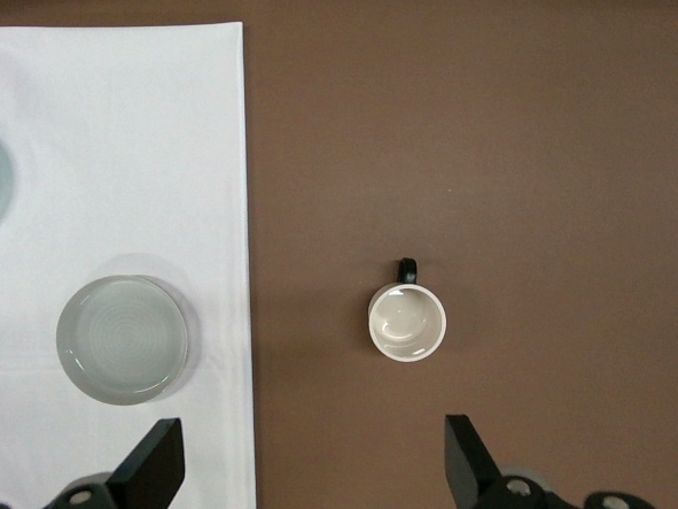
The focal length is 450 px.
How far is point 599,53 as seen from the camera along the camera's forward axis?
60.9cm

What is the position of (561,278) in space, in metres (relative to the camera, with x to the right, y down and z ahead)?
(0.314, 0.034, 0.619)

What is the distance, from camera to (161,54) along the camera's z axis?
62.0cm

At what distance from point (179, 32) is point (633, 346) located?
30.56 inches

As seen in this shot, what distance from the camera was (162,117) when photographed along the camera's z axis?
0.622 metres

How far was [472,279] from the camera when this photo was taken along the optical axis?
0.622 m

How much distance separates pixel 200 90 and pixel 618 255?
0.631 meters

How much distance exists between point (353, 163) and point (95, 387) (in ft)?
1.589

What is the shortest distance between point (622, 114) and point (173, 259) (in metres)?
0.658

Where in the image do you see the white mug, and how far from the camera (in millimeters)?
(407, 322), 622 millimeters

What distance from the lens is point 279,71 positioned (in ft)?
2.026

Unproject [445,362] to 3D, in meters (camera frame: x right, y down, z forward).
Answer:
(0.152, 0.154, 0.627)

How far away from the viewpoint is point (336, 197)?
2.040 feet

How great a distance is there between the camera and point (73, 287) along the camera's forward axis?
0.632 metres

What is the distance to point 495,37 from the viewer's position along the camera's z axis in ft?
2.004
